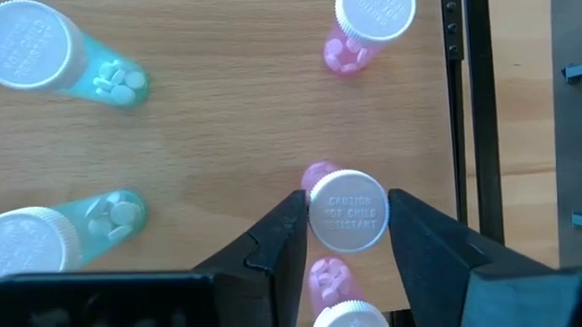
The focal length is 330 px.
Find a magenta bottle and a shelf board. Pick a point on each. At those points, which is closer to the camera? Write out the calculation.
Magenta bottle: pixel (347, 212), depth ≈ 10.6 cm
Shelf board: pixel (216, 116), depth ≈ 16.2 cm
Depths: 10.6 < 16.2
Closer: magenta bottle
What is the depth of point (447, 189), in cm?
17.4
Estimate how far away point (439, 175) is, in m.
0.174
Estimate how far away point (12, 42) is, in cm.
9.4
